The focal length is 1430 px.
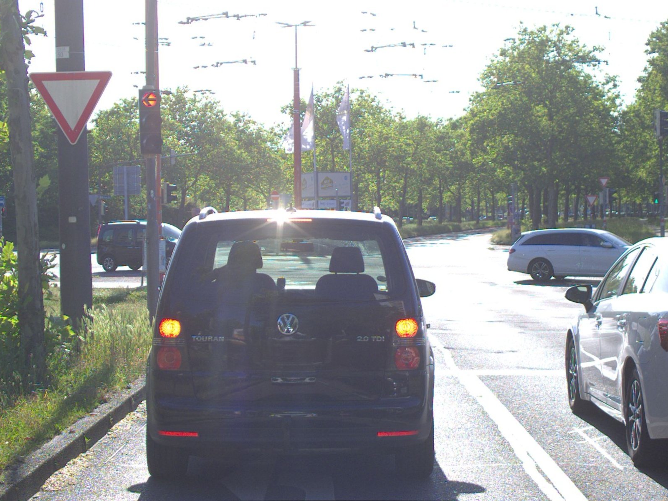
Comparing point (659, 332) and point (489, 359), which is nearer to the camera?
point (659, 332)

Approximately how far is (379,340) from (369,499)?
898 mm

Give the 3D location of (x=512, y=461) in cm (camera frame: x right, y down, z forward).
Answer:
(117, 138, 938)

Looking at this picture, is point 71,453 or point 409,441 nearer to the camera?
point 409,441

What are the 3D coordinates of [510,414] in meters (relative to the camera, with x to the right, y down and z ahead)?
(1.44, 1.33, 11.70)

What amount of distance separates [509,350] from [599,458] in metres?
8.49

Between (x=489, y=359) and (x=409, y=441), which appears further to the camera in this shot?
(x=489, y=359)

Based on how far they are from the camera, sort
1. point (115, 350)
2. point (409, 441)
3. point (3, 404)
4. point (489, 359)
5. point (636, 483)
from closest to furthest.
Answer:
1. point (409, 441)
2. point (636, 483)
3. point (3, 404)
4. point (115, 350)
5. point (489, 359)

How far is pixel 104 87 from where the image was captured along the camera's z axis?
14480 mm

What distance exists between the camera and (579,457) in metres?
9.55

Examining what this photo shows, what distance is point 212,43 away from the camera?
132ft

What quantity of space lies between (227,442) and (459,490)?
1.43 meters

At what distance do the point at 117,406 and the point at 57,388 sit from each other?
3.50ft

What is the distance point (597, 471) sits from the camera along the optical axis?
353 inches

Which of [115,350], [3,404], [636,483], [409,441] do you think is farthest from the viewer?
[115,350]

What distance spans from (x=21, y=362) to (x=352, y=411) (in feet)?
15.4

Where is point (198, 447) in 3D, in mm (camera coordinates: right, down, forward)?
(-758, 1097, 8015)

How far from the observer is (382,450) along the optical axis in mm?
7984

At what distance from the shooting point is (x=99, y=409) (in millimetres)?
10852

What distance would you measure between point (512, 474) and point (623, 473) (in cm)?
93

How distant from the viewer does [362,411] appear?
7.94 m

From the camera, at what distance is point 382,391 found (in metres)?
7.97

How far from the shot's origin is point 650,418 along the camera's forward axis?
30.0 ft
